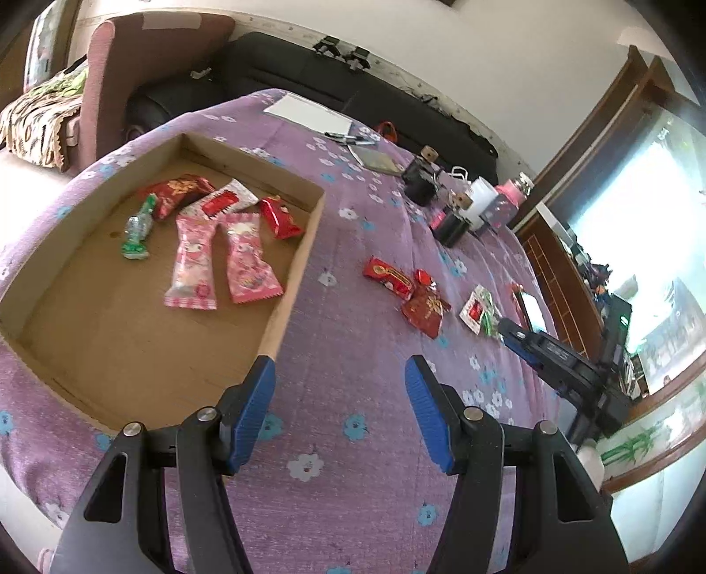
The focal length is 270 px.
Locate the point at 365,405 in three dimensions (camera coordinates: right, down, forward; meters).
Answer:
(0.021, 0.097, 0.215)

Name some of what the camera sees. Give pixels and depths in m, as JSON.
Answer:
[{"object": "green-wrapped candy", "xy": [137, 234], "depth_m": 0.181}, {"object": "shallow cardboard box", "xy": [291, 283], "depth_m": 0.224}]

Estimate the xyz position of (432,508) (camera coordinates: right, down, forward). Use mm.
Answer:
(83, 196, 174)

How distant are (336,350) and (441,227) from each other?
30.6 cm

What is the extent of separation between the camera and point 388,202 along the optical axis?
0.438 m

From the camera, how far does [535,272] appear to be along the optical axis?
113.5 cm

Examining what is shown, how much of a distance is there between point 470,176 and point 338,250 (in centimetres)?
153.8

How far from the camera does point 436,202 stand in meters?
0.547

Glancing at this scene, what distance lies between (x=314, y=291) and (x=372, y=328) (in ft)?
0.222

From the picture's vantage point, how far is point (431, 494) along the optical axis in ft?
0.602

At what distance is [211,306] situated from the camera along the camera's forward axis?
188mm

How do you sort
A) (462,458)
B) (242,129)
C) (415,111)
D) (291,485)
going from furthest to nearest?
(415,111) → (242,129) → (291,485) → (462,458)

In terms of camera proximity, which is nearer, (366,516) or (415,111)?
(366,516)

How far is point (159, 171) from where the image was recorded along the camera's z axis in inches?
9.66

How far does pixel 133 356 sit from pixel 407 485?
0.236 meters

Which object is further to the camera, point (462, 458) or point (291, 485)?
point (291, 485)

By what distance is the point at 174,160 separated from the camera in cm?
26.4

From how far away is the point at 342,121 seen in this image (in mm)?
598
